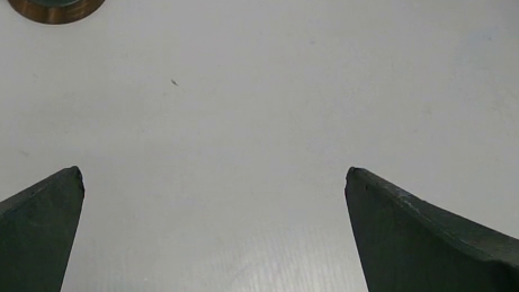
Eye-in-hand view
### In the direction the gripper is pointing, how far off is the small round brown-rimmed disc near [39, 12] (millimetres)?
233

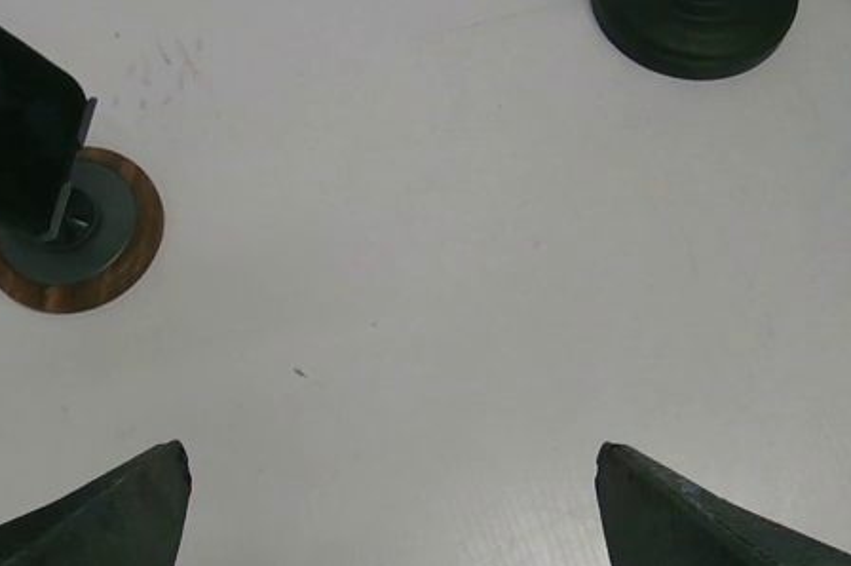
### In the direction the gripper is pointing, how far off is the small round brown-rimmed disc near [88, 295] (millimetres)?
181

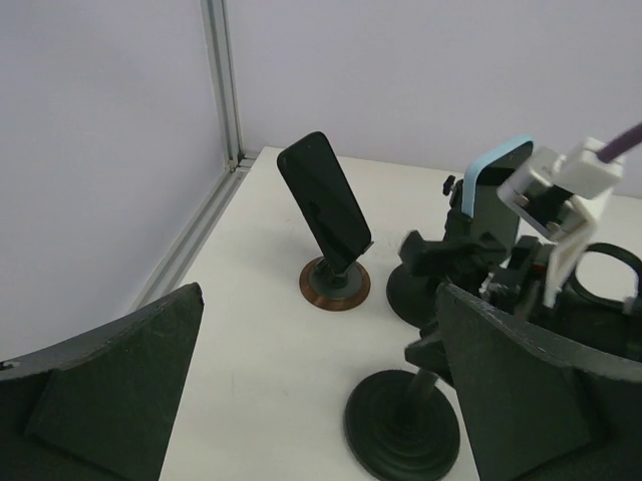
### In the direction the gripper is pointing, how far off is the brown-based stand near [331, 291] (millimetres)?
192

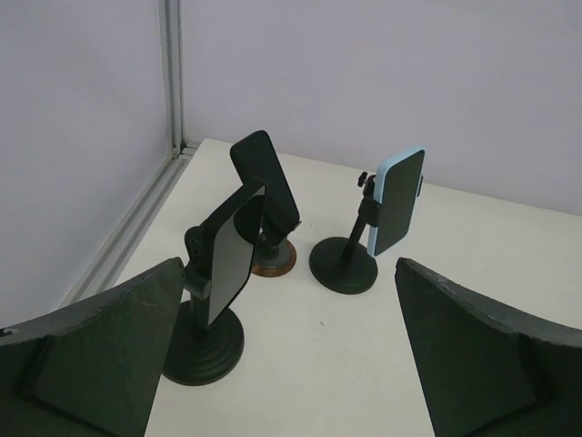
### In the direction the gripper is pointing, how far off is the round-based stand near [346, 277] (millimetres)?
203

